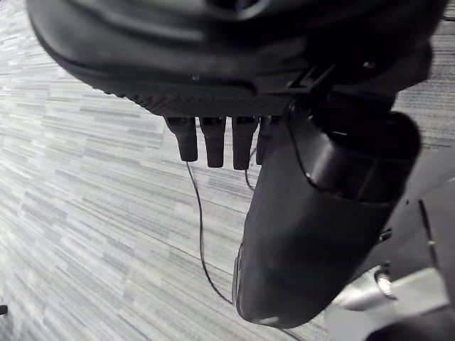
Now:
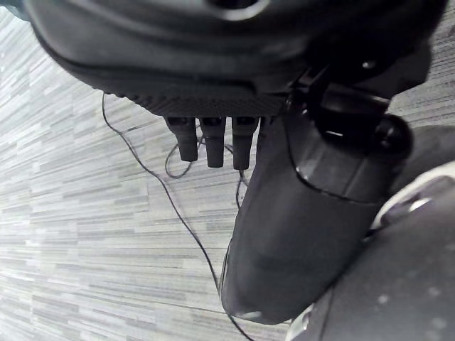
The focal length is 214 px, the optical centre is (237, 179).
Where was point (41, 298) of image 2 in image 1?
[33, 196]
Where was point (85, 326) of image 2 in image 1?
[68, 233]
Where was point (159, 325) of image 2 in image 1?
[137, 251]
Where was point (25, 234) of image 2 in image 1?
[33, 133]
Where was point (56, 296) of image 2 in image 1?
[48, 199]
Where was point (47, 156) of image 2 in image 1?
hidden
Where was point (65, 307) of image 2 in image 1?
[53, 210]
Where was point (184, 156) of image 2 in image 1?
on the gripper
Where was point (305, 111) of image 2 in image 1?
on the gripper
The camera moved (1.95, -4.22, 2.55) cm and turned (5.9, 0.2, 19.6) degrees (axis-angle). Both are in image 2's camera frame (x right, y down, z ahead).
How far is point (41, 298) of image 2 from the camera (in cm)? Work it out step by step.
Same point in image 1: (33, 196)
Lens distortion: small
Corrected for the turn = (33, 196) rotated by (-5.9, -0.2, -19.6) degrees = (47, 289)
Parallax in y = 289 - 298 = -9 px, too small to triangulate
Depth by eye: about 117.4 cm
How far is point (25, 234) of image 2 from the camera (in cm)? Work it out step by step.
Same point in image 1: (33, 133)
Lens distortion: small
Corrected for the turn = (33, 133) rotated by (-5.9, -0.2, -19.6) degrees = (32, 226)
Parallax in y = 226 - 234 = -8 px, too small to triangulate
Depth by eye: about 128.6 cm
